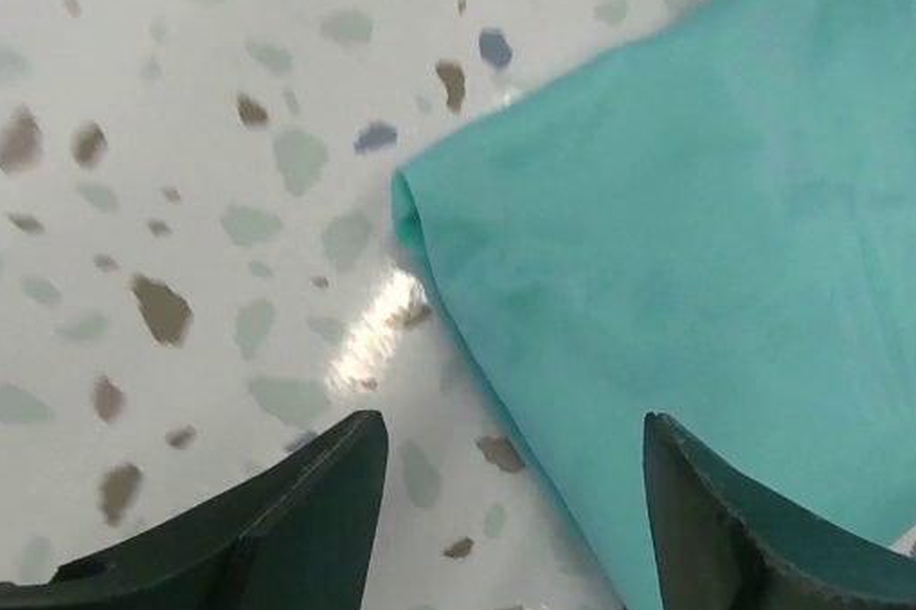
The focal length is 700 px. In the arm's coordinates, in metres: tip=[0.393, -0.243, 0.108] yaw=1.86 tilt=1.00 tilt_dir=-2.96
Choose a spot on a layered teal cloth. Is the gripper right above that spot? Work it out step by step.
Layered teal cloth: at (774, 229)
Going straight down, the gripper lands at: (477, 423)
Gap right in the picture: about 0.106 m
Gap up in the picture: about 0.070 m
Picture right, in the arm's axes = (cos(yaw), sin(yaw)) = (cos(1.86), sin(1.86)) = (-0.285, 0.958)
Picture up, in the arm's axes = (-sin(yaw), cos(yaw)) = (-0.958, -0.285)
Move = gap right * picture right + gap up * picture up = 0.106 * (-0.285, 0.958) + 0.070 * (-0.958, -0.285) = (-0.097, 0.082) m
New position = tip + move = (0.393, -0.243) + (-0.097, 0.082) = (0.296, -0.161) m
Length of the move = sqrt((-0.097)^2 + 0.082^2) = 0.127 m
Lined up (within 0.02 m)? 0.127 >= 0.02, so no
